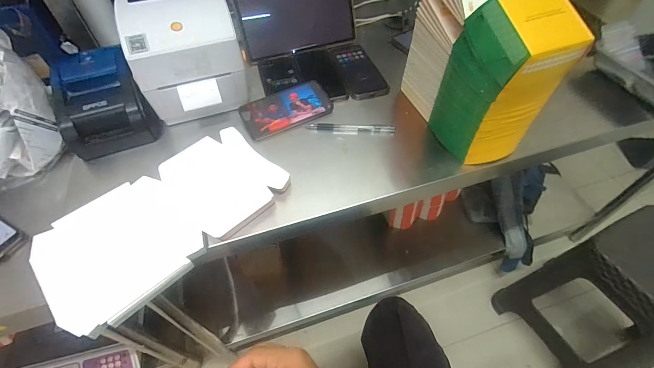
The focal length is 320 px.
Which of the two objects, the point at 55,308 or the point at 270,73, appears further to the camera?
the point at 270,73

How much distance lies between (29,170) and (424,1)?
0.70 m

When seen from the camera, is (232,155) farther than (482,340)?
No

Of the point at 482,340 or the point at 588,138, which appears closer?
the point at 588,138

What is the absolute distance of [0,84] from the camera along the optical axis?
485 millimetres

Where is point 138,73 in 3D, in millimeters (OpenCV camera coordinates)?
(-291, -170, 499)

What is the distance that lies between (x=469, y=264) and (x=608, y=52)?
0.75m

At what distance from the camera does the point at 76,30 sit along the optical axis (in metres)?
0.63

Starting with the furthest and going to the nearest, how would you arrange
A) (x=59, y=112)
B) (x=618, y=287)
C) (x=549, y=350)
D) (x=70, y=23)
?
1. (x=549, y=350)
2. (x=618, y=287)
3. (x=70, y=23)
4. (x=59, y=112)

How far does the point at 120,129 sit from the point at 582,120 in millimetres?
807

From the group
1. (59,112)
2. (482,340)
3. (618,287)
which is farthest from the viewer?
(482,340)

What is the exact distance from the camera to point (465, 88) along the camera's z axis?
451 mm

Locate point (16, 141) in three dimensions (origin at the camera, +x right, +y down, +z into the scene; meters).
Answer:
(-0.491, -0.067, 0.513)

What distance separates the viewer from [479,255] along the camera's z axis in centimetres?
118.3

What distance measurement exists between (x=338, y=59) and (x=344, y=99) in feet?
0.38

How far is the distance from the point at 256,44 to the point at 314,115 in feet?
0.75

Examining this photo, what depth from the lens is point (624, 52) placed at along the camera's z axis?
1.944 ft

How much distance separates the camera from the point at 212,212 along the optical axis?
1.532 feet

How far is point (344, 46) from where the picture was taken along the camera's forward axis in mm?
711

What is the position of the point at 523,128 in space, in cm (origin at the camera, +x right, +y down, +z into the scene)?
(30.4, -8.6, 49.9)

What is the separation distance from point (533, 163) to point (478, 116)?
80.9 centimetres

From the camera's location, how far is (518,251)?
1.10 metres

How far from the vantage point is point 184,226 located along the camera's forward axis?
1.489 ft
